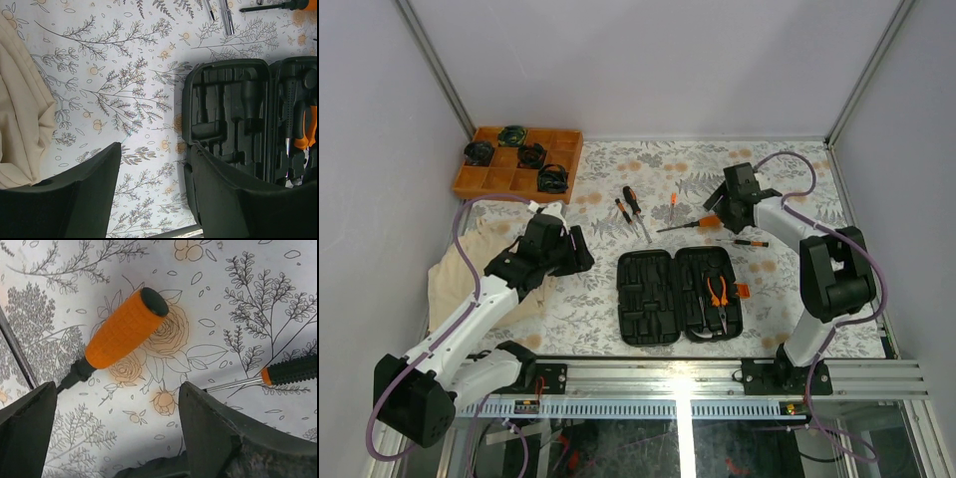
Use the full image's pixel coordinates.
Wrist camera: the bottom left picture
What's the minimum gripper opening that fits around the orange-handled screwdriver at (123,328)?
Roughly 2 cm
